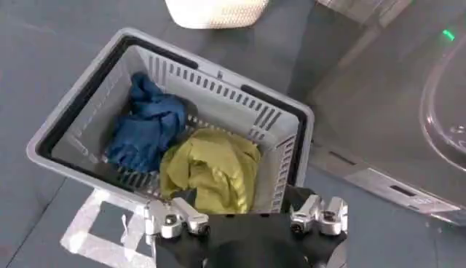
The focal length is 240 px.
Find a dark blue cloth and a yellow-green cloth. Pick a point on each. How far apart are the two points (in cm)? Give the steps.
Dark blue cloth: pixel (146, 124), depth ~ 54.3 cm
Yellow-green cloth: pixel (212, 169), depth ~ 53.6 cm
Gap across the image ~ 18.0 cm
Depth gap = 54.3 - 53.6 = 0.7 cm
Distance = sqrt(gap across the image**2 + depth gap**2) = sqrt(18.0**2 + 0.7**2) = 18.0 cm
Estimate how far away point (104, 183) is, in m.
0.369
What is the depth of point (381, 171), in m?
0.659
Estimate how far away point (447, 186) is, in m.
0.610
